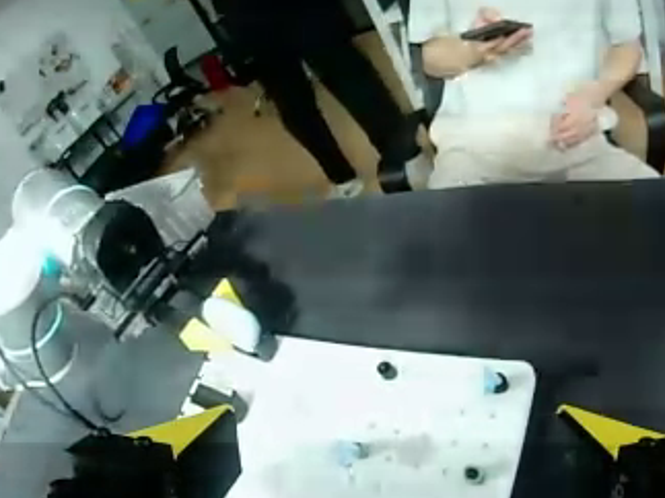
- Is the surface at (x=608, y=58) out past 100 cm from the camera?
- no
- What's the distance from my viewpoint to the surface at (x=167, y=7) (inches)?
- 157.7 in
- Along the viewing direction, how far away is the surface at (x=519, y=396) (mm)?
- 237 mm
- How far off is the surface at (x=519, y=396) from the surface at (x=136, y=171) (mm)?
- 3869 mm
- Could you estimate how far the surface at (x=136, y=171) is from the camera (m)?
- 3.544 m
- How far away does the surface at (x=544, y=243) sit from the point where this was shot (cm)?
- 31.3 cm
